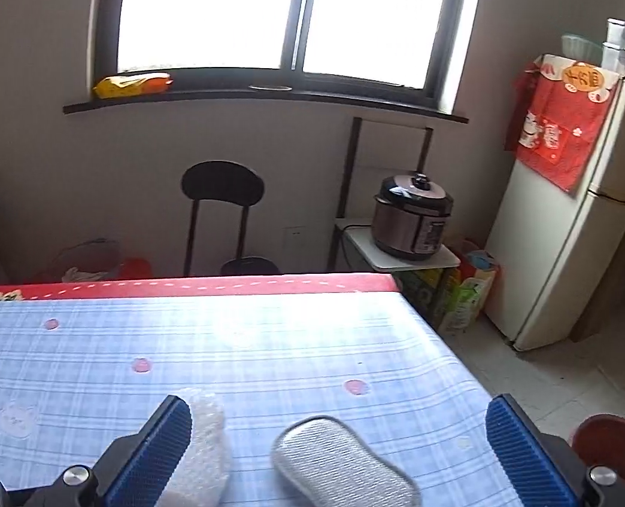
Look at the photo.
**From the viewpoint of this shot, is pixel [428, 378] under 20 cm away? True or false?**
False

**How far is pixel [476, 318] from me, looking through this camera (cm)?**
172.9

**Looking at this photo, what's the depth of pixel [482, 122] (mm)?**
1505

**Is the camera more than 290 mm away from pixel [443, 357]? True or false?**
True

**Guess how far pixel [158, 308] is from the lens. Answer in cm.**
50.4

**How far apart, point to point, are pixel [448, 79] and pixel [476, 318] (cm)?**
118.2

